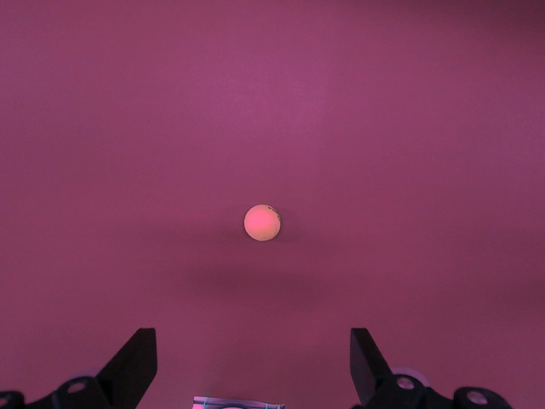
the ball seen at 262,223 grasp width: 0.067 m
